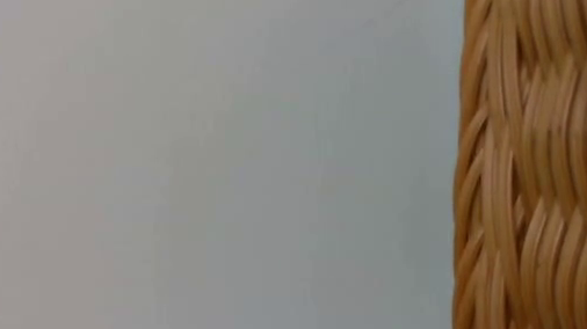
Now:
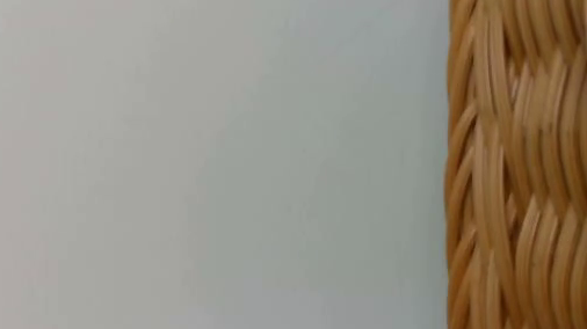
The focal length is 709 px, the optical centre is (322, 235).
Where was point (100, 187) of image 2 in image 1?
[44, 128]
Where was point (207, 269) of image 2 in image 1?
[160, 209]
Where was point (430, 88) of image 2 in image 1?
[385, 19]
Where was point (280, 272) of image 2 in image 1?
[235, 210]
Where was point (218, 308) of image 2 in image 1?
[174, 248]
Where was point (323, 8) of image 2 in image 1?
out of view
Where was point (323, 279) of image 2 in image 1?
[280, 216]
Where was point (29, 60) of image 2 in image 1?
out of view
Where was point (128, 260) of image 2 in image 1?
[77, 201]
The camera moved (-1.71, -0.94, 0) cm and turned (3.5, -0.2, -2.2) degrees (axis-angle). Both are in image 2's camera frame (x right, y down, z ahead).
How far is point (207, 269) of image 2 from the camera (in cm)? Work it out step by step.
Match in image 1: (160, 209)
Lens distortion: small
Corrected for the turn = (160, 209) rotated by (-3.5, 0.2, 2.2) degrees = (163, 246)
Shift in x = 163 - 207 = -44 px
Pixels from centre = 163 - 322 = -159 px
Depth = (focal length × move right - pixels from centre × move ahead) / shift = (709 × (-1.71) - (-159) × 0) / (-44) = (-1212.39 - 0) / (-44) = -1212.39 / (-44) = 27.6 cm
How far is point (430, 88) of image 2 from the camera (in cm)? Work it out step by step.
Match in image 1: (385, 19)
Lens distortion: small
Corrected for the turn = (385, 19) rotated by (-3.5, 0.2, 2.2) degrees = (394, 68)
Shift in x = 394 - 430 = -36 px
Pixels from centre = 394 - 322 = 72 px
Depth = (focal length × move right - pixels from centre × move ahead) / shift = (709 × (-1.71) - 72 × 0) / (-36) = (-1212.39 - 0) / (-36) = -1212.39 / (-36) = 33.7 cm
